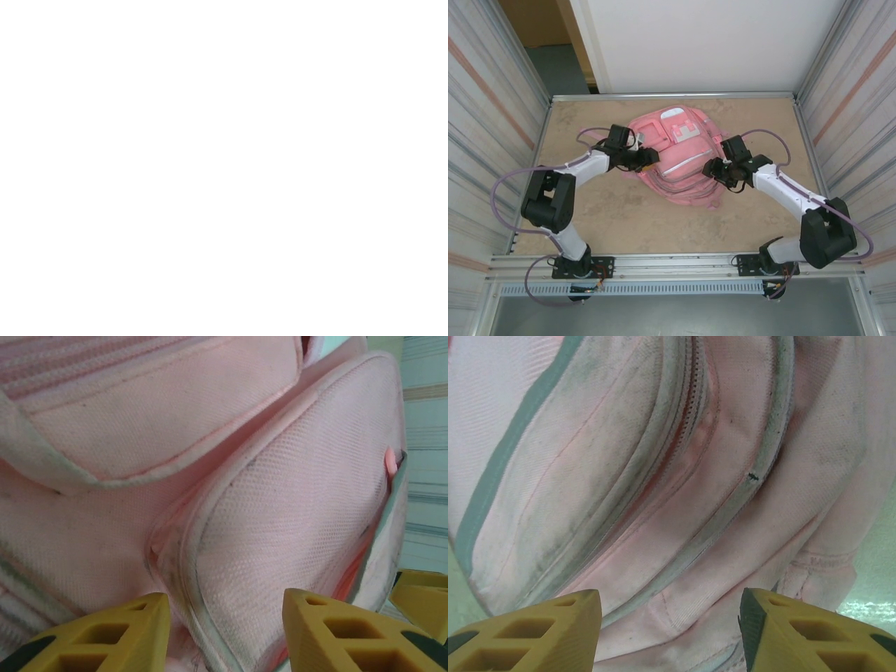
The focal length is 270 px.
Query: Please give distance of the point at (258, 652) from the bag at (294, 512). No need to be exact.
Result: Around 6 cm.
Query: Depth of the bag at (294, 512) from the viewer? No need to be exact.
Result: Close to 12 cm.
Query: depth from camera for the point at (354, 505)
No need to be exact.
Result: It's 16 cm away.
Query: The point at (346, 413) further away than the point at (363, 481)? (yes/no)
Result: No
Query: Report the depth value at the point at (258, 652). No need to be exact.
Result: Roughly 11 cm from the viewpoint.
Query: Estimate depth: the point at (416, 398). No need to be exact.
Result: 59 cm.
